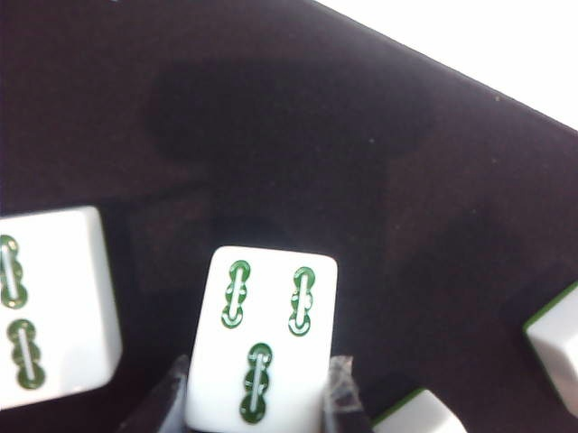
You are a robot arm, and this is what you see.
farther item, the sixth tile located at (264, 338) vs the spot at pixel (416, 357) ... the spot at pixel (416, 357)
